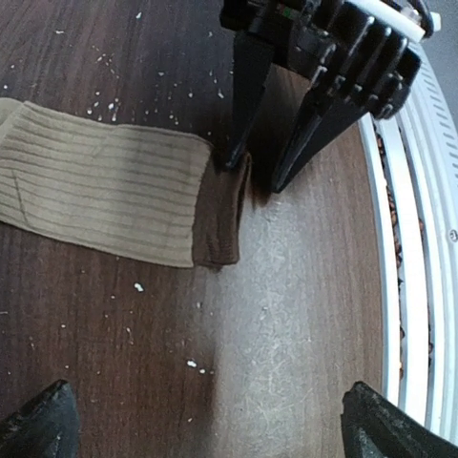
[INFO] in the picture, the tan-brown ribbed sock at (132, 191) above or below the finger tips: above
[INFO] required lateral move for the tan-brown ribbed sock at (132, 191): left
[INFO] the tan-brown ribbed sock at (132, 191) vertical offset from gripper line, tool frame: 0.037 m up
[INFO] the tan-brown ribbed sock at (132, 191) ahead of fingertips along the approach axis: 0.114 m
